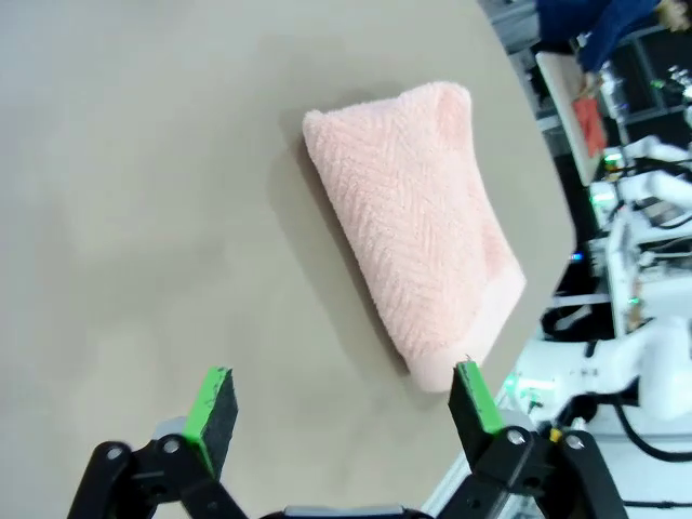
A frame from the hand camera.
[INFO] closest to lens, the spot at (374, 451) or the spot at (641, 287): The spot at (374, 451).
[INFO] the spot at (247, 456) observed depth: 0.25 m.
[INFO] viewer distance to the towel at (416, 222): 0.31 m.
[INFO] measured depth of the spot at (446, 266): 0.32 m.
[INFO] camera depth of the spot at (146, 193): 0.23 m.
[INFO] the spot at (508, 164)-the spot at (12, 291) closer to camera: The spot at (12, 291).
